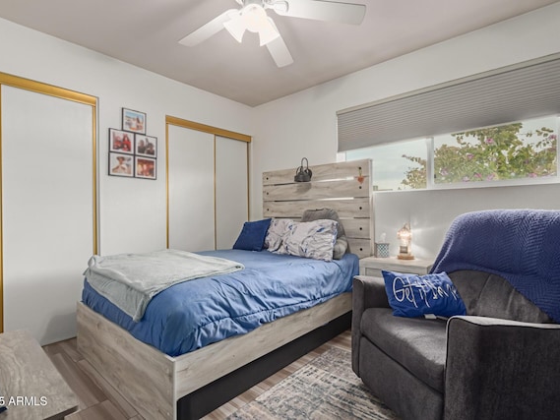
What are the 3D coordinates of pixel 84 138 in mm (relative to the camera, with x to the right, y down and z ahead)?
(-1773, -652, 2839)

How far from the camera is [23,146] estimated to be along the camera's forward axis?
8.22ft

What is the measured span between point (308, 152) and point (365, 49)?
126 cm

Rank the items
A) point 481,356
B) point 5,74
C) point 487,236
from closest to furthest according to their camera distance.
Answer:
point 481,356 < point 487,236 < point 5,74

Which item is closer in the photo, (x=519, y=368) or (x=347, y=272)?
(x=519, y=368)

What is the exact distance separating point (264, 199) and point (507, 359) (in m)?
3.18

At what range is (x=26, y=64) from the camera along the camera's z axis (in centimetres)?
251

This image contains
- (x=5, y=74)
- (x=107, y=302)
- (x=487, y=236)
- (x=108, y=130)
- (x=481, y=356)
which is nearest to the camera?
(x=481, y=356)

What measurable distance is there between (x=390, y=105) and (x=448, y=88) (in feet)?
1.73

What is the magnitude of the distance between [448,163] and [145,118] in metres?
3.01

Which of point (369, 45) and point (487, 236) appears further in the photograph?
point (369, 45)

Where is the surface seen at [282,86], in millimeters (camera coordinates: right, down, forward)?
(39, -1461, 3587)

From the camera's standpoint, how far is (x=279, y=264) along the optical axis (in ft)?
7.70

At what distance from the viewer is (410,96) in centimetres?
282

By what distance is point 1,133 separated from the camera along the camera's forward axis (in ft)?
7.91

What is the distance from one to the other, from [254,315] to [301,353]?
69 cm

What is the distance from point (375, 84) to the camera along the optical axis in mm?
3056

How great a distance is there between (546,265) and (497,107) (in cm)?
151

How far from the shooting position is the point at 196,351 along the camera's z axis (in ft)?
5.04

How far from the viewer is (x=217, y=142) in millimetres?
3936

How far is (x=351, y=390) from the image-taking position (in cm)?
177

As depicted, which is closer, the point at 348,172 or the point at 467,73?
the point at 467,73

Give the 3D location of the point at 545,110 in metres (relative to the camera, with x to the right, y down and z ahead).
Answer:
(1.92, -0.72, 2.13)
